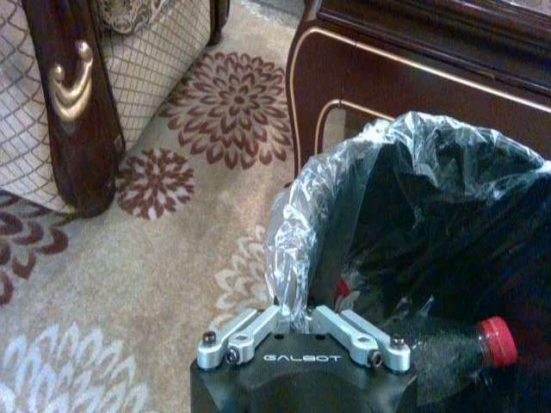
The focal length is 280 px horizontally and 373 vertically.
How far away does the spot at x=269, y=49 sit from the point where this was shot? The camera is 1290 millimeters from the spot at x=269, y=49.
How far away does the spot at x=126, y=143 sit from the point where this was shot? The camera is 758 millimeters from the spot at x=126, y=143.
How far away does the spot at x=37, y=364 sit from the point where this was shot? The camera is 524 millimeters from the spot at x=37, y=364.
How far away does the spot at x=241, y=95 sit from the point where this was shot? The camera is 1077 millimeters from the spot at x=241, y=95.
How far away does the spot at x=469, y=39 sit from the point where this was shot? The camera is 463 millimeters from the spot at x=469, y=39.
